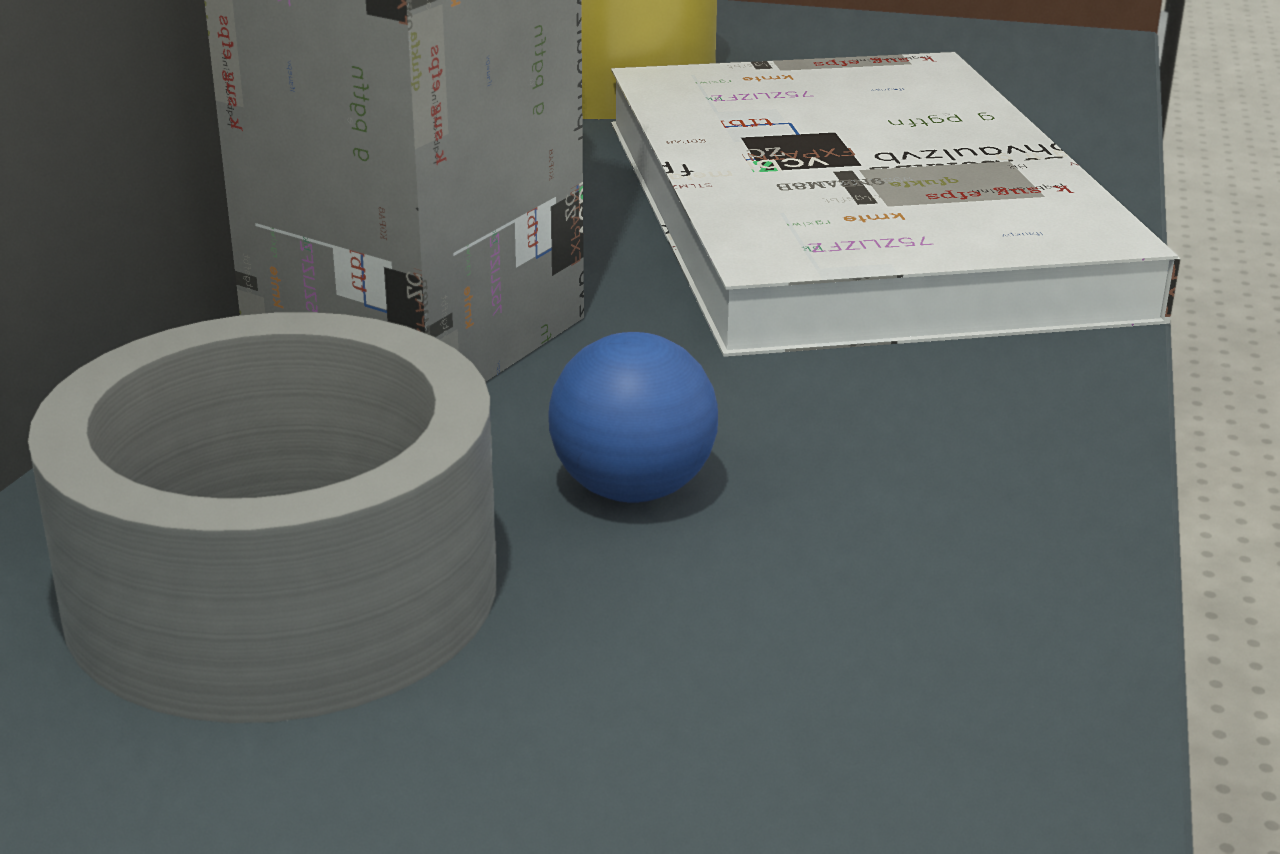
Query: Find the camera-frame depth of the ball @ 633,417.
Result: 42.5 centimeters
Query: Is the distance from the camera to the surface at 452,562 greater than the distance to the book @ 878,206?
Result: No
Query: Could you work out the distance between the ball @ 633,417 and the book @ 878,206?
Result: 17.6 centimeters
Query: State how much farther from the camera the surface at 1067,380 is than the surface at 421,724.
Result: 13.9 centimeters
